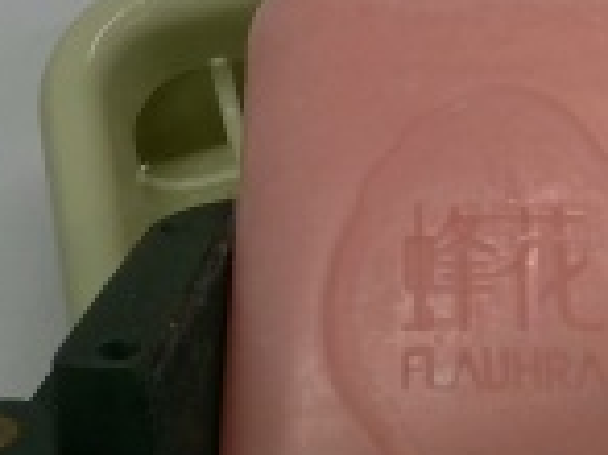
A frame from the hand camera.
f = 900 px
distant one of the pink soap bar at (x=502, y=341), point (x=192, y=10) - Point (x=192, y=10).
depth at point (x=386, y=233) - 78 mm.
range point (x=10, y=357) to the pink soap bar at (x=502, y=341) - 95 mm.
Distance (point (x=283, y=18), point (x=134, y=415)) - 41 mm.
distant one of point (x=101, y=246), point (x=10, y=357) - Point (x=10, y=357).
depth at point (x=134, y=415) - 69 mm.
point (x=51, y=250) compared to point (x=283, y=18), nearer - Point (x=283, y=18).
